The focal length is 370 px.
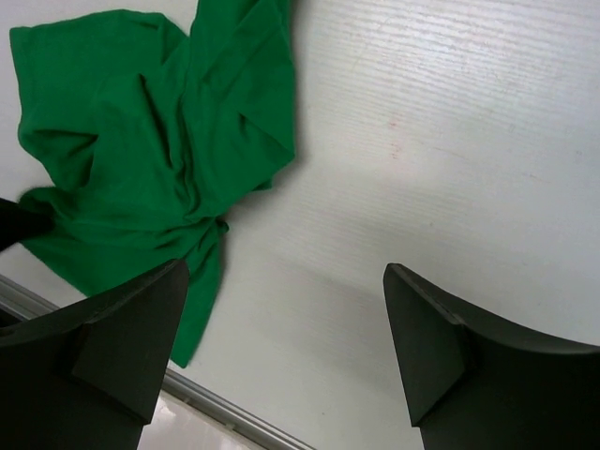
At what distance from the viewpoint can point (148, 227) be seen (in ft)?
1.092

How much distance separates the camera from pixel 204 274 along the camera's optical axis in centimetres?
33.9

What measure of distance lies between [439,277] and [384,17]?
19.0cm

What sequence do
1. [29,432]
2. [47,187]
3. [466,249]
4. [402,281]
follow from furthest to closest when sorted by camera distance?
[47,187]
[466,249]
[402,281]
[29,432]

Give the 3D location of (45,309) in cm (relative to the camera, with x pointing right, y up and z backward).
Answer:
(-32.4, -10.1, -46.1)

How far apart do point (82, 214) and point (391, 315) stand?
343 millimetres

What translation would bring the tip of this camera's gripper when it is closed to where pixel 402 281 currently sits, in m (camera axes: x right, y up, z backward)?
(0.041, -0.001, 0.026)

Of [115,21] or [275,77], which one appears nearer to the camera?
[275,77]

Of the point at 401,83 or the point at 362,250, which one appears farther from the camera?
the point at 362,250

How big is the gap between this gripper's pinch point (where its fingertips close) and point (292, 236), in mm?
163

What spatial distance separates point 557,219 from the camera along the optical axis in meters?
0.238

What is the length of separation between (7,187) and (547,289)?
57.1 cm

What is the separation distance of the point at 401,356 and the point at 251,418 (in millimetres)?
296

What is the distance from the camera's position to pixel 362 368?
0.311 m

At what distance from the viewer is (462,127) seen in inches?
9.76

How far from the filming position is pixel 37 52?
378 mm

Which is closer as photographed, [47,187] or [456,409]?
[456,409]

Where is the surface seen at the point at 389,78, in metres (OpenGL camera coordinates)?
(0.063, 0.108, -0.259)

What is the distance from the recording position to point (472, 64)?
0.238 m

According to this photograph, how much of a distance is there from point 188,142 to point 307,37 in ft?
0.399

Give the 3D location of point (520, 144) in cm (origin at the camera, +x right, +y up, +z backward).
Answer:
(14.4, 5.6, -23.7)

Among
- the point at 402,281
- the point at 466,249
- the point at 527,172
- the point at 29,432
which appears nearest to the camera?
the point at 29,432

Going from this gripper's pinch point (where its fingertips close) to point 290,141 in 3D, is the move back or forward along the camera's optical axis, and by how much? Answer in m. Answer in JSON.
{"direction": "forward", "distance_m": 0.118}

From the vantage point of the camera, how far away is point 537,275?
24.8 centimetres

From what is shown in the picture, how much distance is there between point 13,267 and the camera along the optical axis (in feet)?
1.543

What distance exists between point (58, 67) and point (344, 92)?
0.303 metres

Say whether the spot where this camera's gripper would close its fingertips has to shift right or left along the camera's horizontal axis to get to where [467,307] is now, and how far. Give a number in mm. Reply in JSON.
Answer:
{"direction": "right", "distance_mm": 51}
